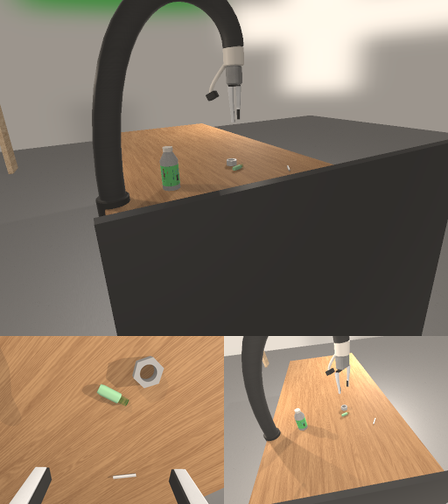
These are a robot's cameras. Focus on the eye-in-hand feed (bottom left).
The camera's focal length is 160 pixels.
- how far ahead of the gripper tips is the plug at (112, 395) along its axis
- Approx. 16.6 cm.
